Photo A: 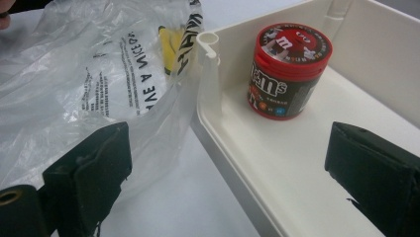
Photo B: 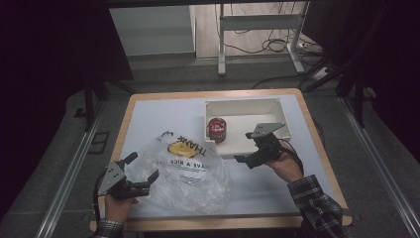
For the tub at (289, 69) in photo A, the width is 5.9 centimetres.
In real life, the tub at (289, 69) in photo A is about 9.2 centimetres long.
